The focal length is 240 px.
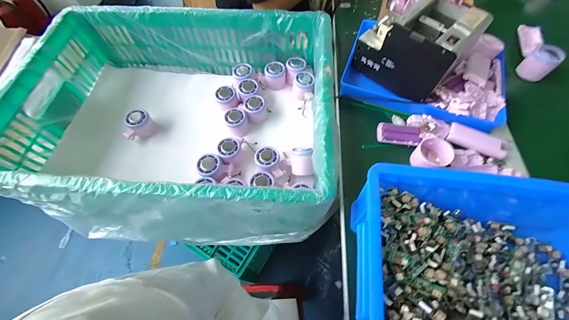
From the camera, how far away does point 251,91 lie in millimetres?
621

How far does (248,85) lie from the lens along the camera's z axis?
2.072 ft

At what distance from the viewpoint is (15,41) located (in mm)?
1150

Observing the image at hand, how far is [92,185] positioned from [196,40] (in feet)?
1.480

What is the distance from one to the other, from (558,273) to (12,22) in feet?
7.327

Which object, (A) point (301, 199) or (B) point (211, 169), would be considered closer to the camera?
(A) point (301, 199)

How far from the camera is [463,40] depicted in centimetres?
39.4

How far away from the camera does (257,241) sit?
0.568 metres

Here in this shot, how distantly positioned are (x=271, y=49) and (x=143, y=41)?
348mm

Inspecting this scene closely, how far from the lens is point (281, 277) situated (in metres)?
1.026

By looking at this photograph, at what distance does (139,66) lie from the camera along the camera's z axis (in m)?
0.723

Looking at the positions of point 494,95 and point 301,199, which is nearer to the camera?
point 301,199

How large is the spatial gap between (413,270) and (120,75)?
0.839 m

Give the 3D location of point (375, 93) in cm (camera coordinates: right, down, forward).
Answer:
(19.4, -14.3, 51.8)

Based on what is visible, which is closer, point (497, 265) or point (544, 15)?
point (497, 265)

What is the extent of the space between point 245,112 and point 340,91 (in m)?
0.231

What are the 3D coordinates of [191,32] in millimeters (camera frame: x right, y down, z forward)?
(-239, -330, 625)

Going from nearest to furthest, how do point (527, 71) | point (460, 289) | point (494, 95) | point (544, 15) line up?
point (460, 289) < point (494, 95) < point (527, 71) < point (544, 15)

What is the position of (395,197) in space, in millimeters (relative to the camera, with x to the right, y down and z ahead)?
(155, 52, 340)

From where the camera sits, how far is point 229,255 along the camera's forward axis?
0.710 m

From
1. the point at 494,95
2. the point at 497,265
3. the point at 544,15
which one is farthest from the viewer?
the point at 544,15

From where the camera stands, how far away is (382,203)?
33.0cm

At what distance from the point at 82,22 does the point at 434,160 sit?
2.898 feet
